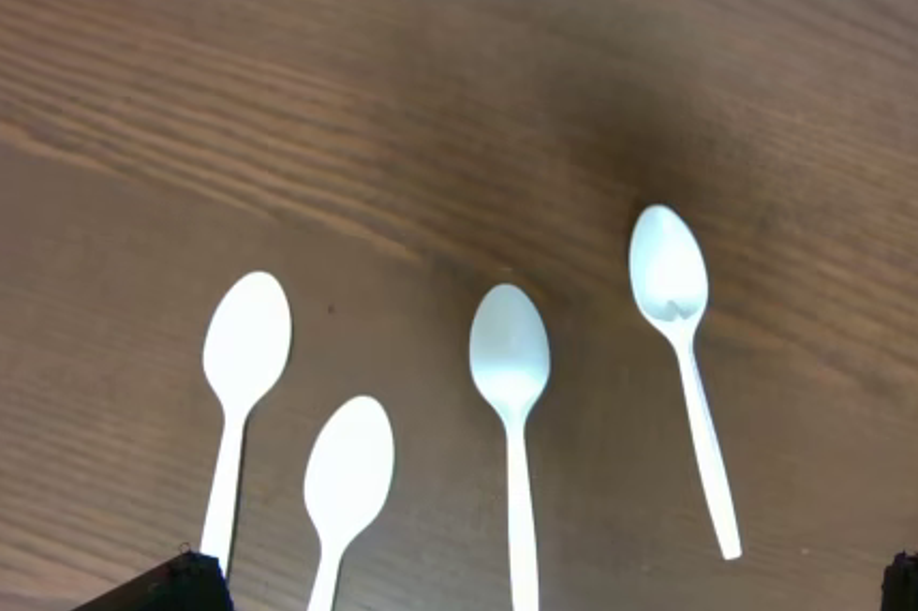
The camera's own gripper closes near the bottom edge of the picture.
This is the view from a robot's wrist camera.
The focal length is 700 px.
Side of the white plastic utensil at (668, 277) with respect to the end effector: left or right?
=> Right
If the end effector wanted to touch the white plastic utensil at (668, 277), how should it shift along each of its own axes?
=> Right: 58 millimetres / down: 45 millimetres / forward: 245 millimetres
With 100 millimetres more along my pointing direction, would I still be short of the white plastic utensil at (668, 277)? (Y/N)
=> Y
